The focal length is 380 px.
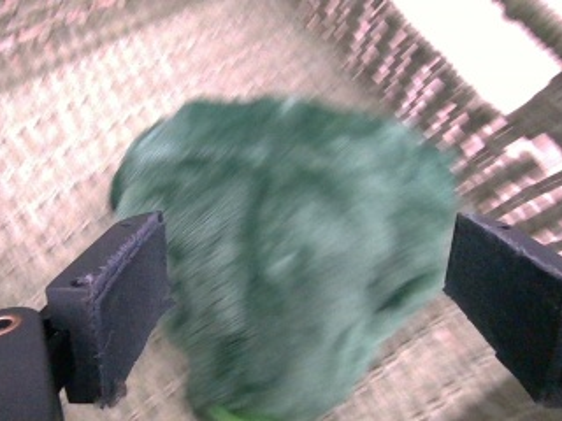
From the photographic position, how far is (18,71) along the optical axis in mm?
242

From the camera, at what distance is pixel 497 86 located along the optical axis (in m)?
0.257

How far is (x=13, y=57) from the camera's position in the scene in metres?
0.245

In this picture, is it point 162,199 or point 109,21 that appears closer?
point 162,199

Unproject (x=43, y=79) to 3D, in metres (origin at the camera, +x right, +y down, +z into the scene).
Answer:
(-0.154, -0.085, 0.242)

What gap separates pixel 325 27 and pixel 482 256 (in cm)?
22.3

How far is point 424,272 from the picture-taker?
0.151m

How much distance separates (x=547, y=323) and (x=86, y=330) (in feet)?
0.264

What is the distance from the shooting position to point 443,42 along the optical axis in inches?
10.45

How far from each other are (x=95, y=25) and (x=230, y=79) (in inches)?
4.05

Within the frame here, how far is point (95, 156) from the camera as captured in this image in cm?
22.7

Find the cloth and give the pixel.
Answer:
(288, 264)

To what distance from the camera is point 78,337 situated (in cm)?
6.4

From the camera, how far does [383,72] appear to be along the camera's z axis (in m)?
0.251

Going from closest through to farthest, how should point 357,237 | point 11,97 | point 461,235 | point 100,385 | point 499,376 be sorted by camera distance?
1. point 100,385
2. point 461,235
3. point 357,237
4. point 499,376
5. point 11,97

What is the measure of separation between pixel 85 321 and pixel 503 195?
239 millimetres

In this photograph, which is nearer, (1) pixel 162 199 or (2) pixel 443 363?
(1) pixel 162 199

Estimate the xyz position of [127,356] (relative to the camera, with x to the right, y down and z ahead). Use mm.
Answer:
(-31, 30, 76)
